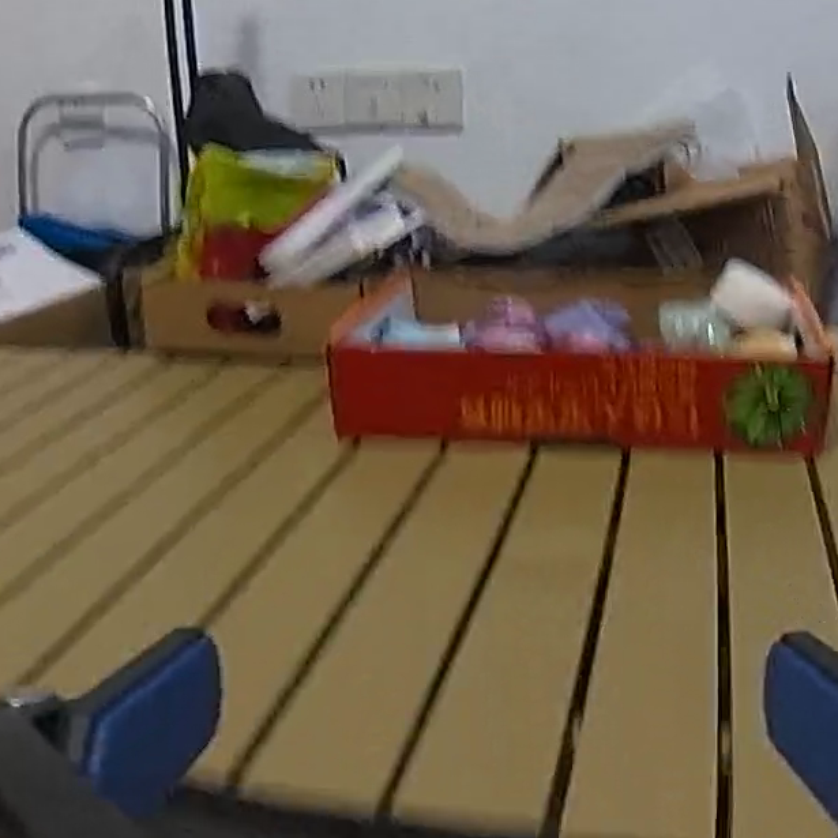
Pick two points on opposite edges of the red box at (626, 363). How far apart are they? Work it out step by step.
Physical size ≈ 31.9 cm
Edge pixels: (327, 353), (832, 371)
Size in the image = √((832 − 327)² + (371 − 353)²) = 505 px
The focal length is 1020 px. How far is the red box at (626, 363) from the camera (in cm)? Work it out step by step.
Depth = focal length × physical size / size in the image = 1020 × 31.9 / 505 = 64.4 cm
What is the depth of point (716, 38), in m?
1.242
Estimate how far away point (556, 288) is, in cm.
83.4
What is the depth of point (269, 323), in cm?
84.5
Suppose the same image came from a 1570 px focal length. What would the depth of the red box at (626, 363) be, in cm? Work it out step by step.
Depth = focal length × physical size / size in the image = 1570 × 31.9 / 505 = 99.2 cm
